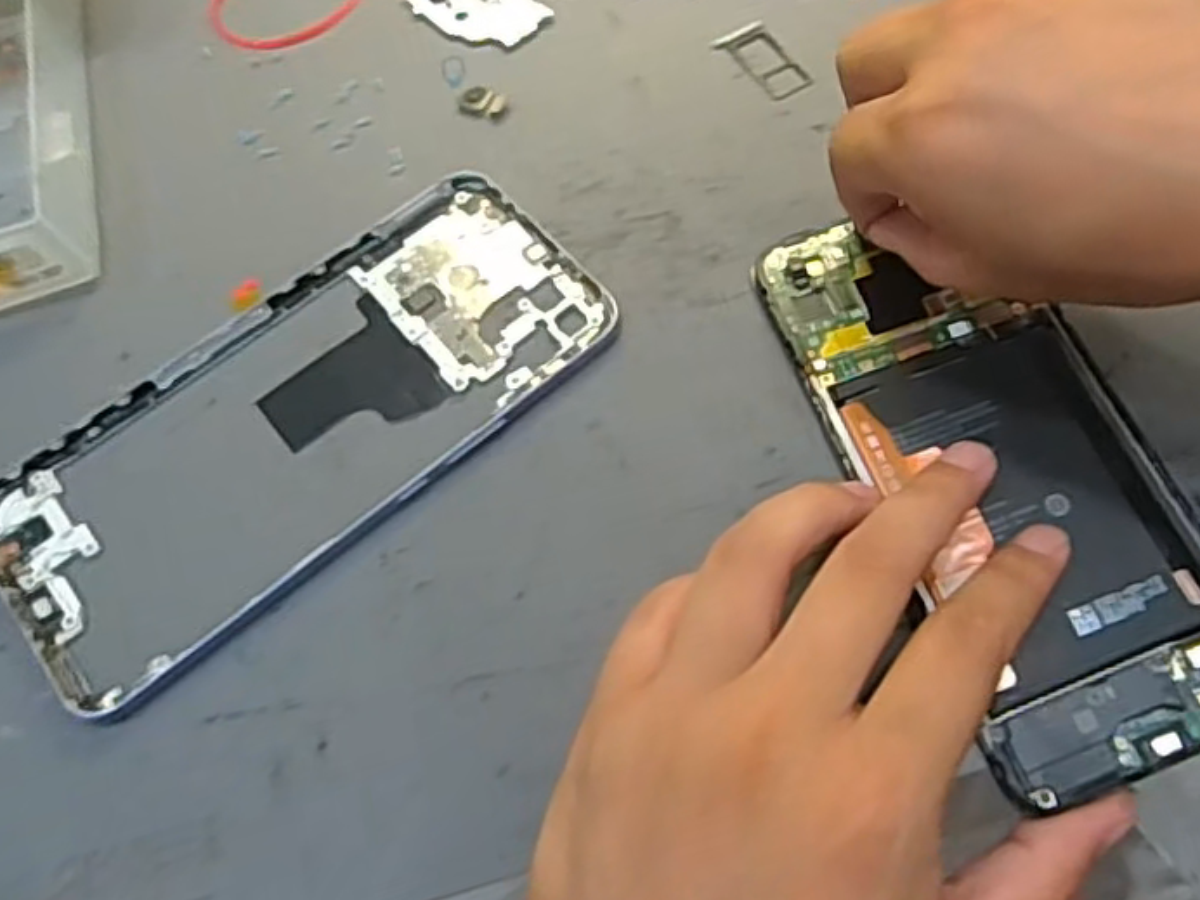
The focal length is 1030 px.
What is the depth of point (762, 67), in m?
0.333
